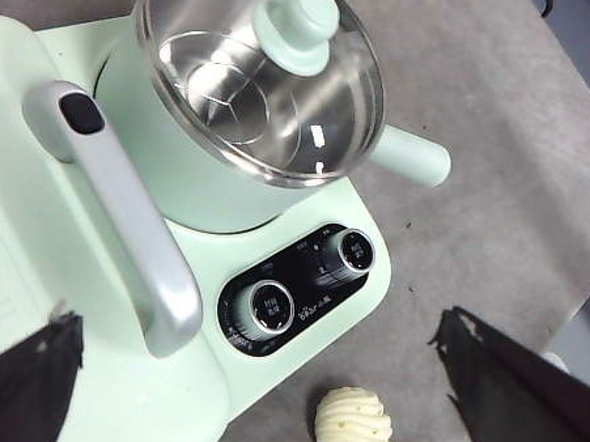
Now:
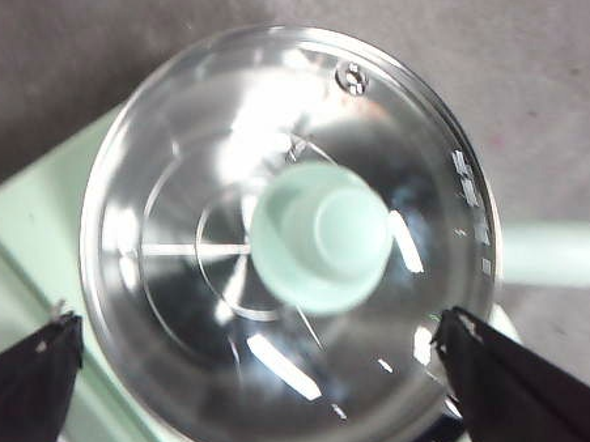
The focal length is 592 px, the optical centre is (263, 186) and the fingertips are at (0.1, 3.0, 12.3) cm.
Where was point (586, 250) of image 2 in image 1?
[434, 154]
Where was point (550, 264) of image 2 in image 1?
[412, 156]
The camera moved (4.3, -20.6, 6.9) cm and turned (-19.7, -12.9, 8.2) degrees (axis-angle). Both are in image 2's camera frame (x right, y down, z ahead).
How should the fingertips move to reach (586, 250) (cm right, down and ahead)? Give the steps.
Match in image 1: (434, 154)
Lens distortion: small
Without the rotation = (434, 154) rotated by (19.7, 12.9, -8.2) degrees = (593, -120)
Shift in y = -120 - 250 = -370 px
Pixels from centre = -120 - 186 = -306 px
Depth = (focal length * move down - pixels from centre * move ahead) / shift = (592 * (-20.6) - (-306) * 6.9) / (-370) = (-12195.2 - (-2111.4)) / (-370) = -10083.8 / (-370) = 27.3 cm
Right of the camera = (x - centre x) * depth / focal length = (586 - 263) * 27.3 / 592 = 14.9 cm
Down from the camera = (y - centre y) * depth / focal length = (250 - 186) * 27.3 / 592 = 3.0 cm
From the fingertips = (right, down, depth) - fingertips = (14.9, 3.0, 27.3) - (0.1, 3.0, 12.3) = (14.8, 0.0, 15.0) cm
Between the fingers? no
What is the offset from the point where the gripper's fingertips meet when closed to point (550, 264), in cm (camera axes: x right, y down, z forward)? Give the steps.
Match in image 1: (412, 156)
Lens distortion: small
Without the rotation = (412, 156) rotated by (19.7, 12.9, -8.2) degrees = (565, -111)
Shift in y = -111 - 264 = -375 px
Pixels from centre = -111 - 186 = -297 px
Depth = (focal length * move down - pixels from centre * move ahead) / shift = (592 * (-20.6) - (-297) * 6.9) / (-375) = (-12195.2 - (-2049.3)) / (-375) = -10145.9 / (-375) = 27.1 cm
Right of the camera ≈ 13.0 cm
Down from the camera ≈ 3.6 cm
From the fingertips = (right, down, depth) - fingertips = (13.0, 3.6, 27.1) - (0.1, 3.0, 12.3) = (12.9, 0.6, 14.8) cm
Between the fingers? no
